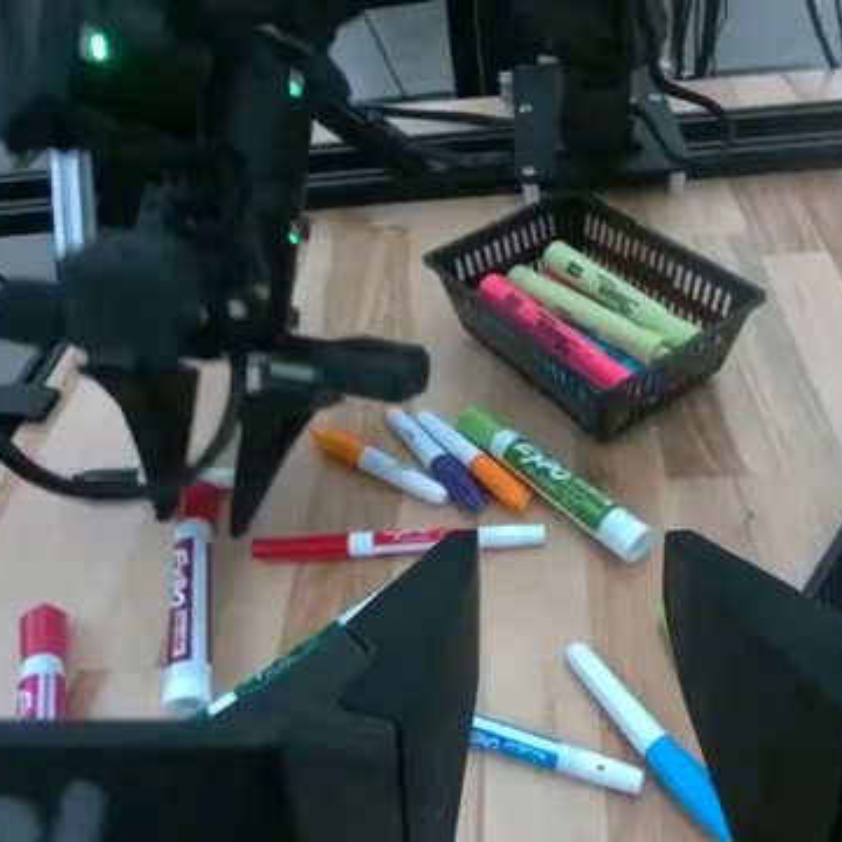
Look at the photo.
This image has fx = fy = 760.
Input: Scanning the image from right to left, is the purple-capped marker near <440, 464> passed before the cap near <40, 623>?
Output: Yes
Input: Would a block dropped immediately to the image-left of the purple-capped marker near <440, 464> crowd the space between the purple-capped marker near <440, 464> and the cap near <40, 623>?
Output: Yes
